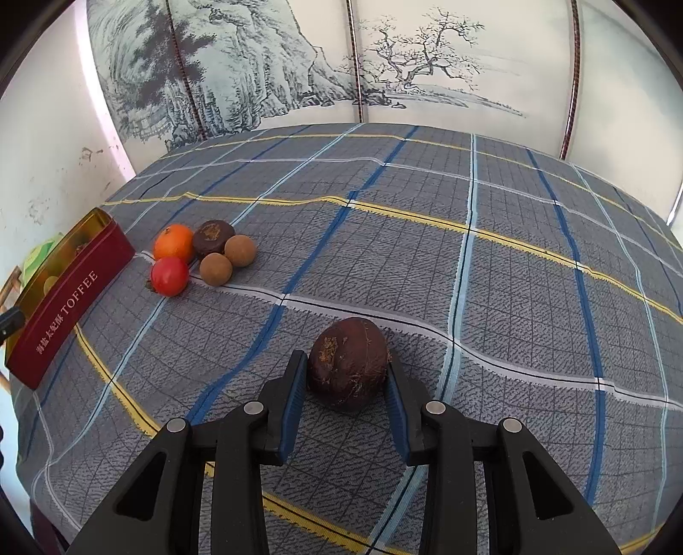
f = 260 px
<question>Depth reading at the small red tomato located at (170, 276) (metres)? A rough figure will do.</question>
<answer>about 0.16 meters</answer>
<question>Please tell me the depth of the orange mandarin located at (174, 243) as seen from the camera. Use metres. A rough figure will do.</question>
<answer>about 0.18 meters</answer>
<question>Tell me the distance between the dark brown round fruit located at (348, 367) and the small red tomato located at (170, 276). Use metres. A rough figure will do.</question>
<answer>about 0.15 meters</answer>
<question>From the camera, how far is the dark brown round fruit located at (348, 367) (metres)? A rough figure will do.</question>
<answer>about 0.10 meters</answer>
<question>What distance is the point at (471, 211) from the camera at (metres)? A rough figure will do.</question>
<answer>about 0.21 meters</answer>
<question>Next: depth of the point at (197, 237) minus depth of the point at (165, 400). Use metres. A rough figure will do.</question>
<answer>about 0.07 meters</answer>
